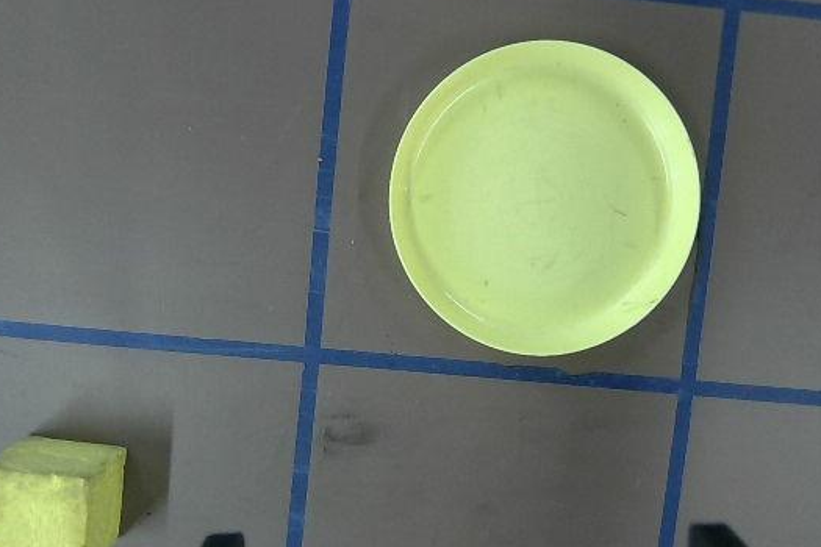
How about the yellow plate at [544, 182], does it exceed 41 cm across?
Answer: no
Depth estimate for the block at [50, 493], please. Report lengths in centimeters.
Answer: 39.2 cm
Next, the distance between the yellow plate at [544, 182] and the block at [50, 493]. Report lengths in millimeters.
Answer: 332 mm
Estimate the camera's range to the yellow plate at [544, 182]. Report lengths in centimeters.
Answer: 44.1 cm
